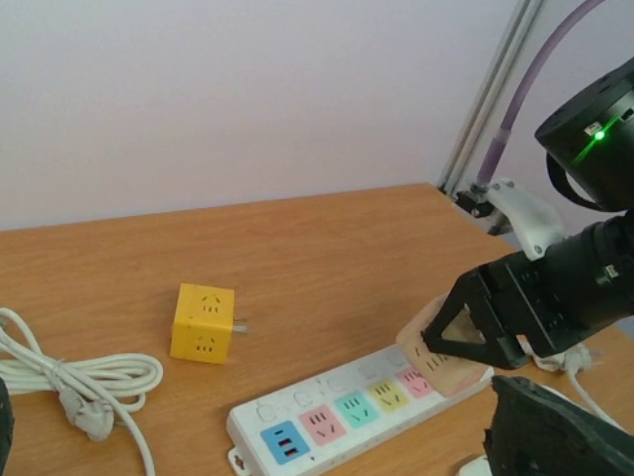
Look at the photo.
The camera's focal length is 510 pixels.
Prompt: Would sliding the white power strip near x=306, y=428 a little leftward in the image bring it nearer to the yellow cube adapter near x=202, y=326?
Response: yes

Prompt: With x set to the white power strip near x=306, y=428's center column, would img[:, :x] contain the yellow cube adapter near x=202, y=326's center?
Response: yes

